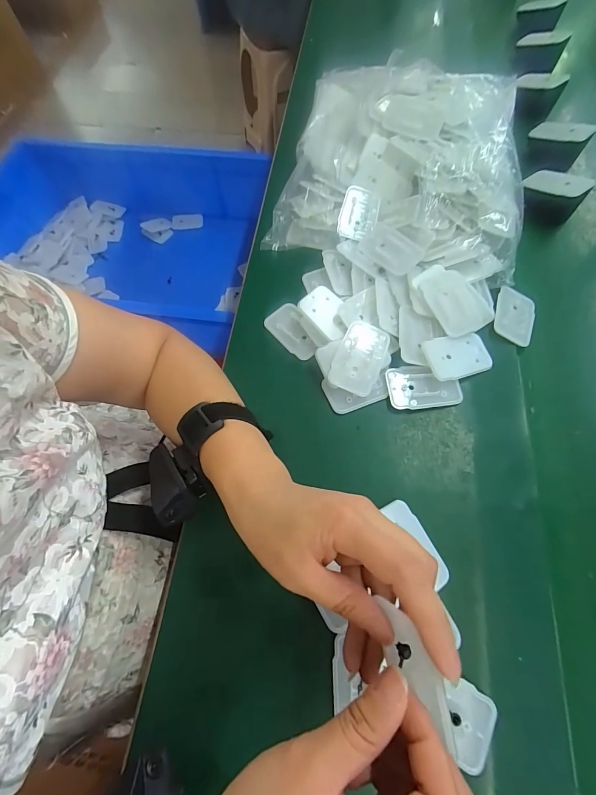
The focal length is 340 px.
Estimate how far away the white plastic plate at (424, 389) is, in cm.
33.0
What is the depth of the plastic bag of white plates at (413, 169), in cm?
40.4
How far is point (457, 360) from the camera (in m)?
0.331
